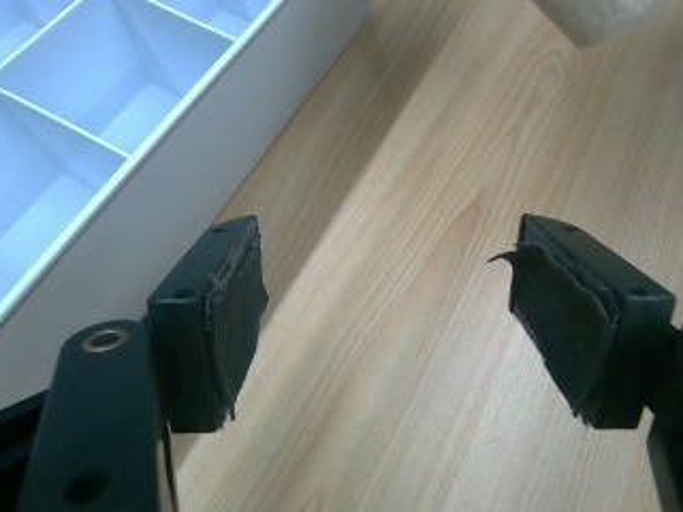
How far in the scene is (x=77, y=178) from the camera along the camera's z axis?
201mm

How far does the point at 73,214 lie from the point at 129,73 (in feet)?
0.23

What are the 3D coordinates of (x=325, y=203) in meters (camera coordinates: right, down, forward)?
(-0.007, -0.024, 0.215)

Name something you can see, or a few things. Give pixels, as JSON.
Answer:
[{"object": "sock", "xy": [598, 18]}]

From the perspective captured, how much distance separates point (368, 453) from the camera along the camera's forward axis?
175 millimetres

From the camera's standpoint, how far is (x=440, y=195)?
220 mm

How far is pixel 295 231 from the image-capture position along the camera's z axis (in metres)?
0.21

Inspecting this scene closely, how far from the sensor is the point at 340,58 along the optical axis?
0.25 metres

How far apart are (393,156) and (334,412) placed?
123 mm

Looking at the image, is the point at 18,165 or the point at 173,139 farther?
the point at 18,165

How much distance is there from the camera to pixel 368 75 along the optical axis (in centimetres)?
24.6

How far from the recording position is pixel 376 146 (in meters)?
0.23

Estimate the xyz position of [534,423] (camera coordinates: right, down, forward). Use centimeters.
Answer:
(7.7, 6.7, 18.2)

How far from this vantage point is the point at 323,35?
0.21 meters

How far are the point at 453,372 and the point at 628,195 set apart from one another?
13.2 cm

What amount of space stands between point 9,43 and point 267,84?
0.503 ft

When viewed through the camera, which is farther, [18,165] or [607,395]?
[18,165]
